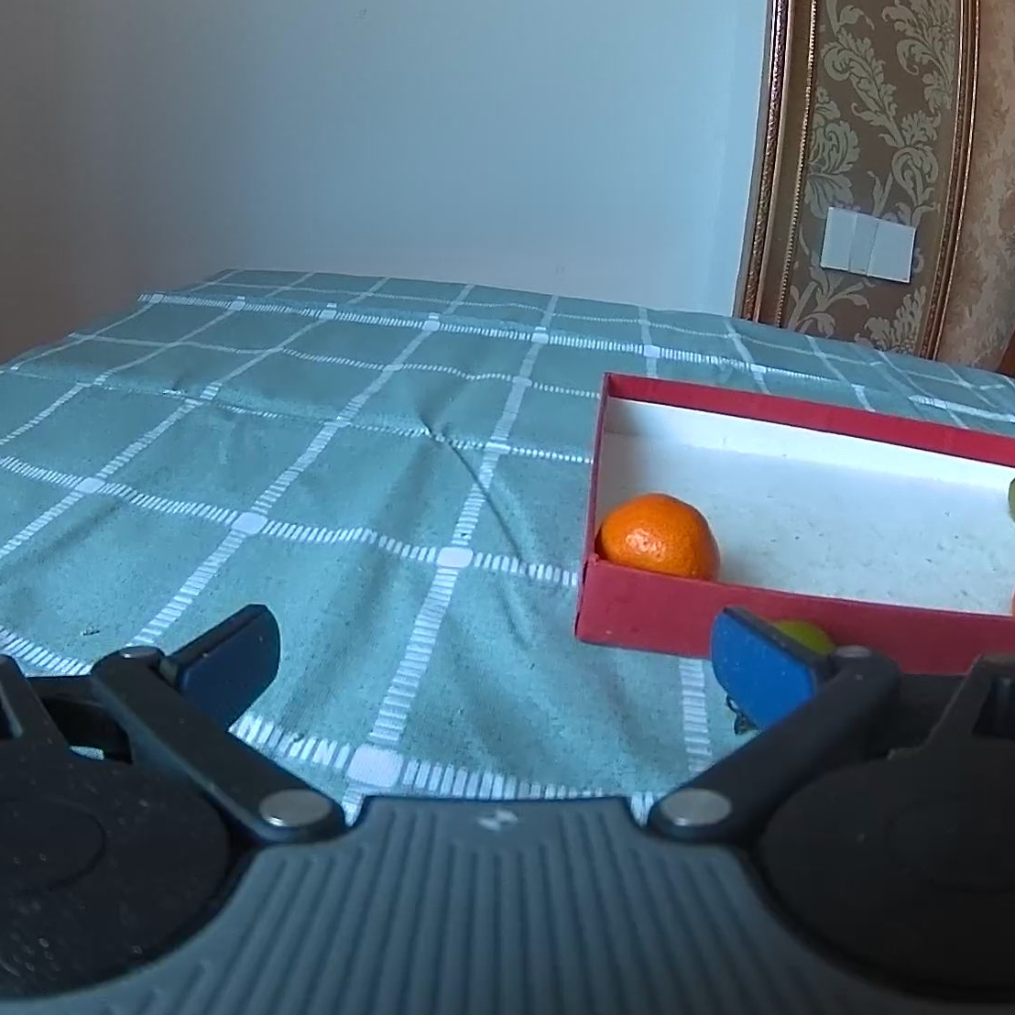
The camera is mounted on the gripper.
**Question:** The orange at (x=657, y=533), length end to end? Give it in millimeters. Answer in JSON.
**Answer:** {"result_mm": 38}

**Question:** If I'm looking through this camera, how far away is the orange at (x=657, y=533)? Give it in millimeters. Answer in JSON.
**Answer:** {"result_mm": 213}

